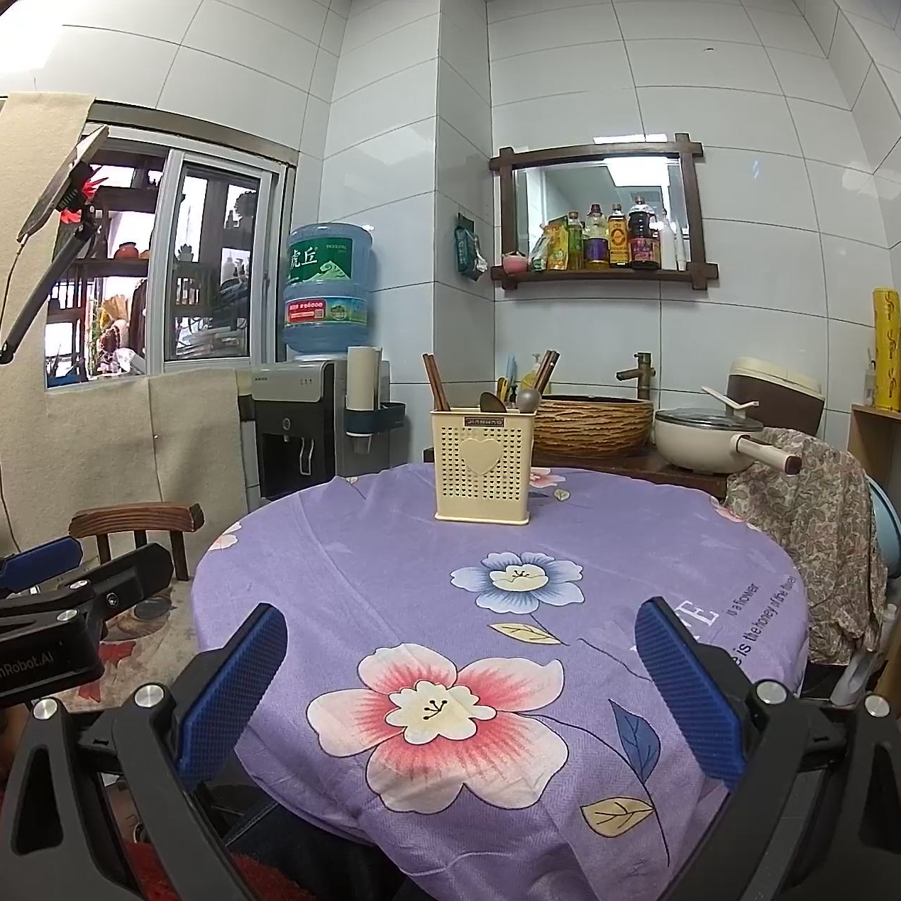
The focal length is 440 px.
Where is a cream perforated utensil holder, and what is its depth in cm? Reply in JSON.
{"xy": [481, 450], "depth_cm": 58.2}
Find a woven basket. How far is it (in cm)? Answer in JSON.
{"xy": [599, 427], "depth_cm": 100.6}
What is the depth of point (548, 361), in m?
0.626
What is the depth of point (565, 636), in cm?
32.5
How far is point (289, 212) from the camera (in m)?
1.193
